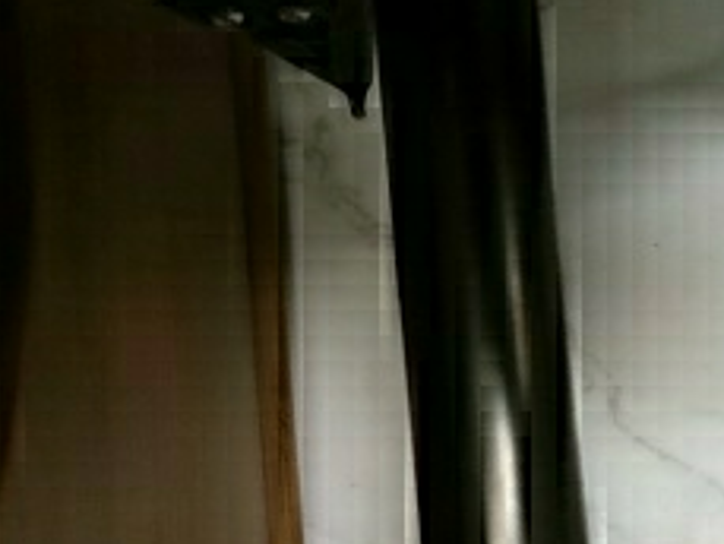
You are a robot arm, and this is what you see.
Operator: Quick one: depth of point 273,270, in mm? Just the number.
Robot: 206
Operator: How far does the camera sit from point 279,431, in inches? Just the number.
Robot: 8.0
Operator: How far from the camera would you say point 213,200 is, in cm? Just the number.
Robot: 17.6
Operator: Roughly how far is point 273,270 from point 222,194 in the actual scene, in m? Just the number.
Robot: 0.030
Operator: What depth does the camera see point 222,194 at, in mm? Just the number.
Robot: 181
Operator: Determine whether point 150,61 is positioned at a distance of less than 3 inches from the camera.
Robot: No
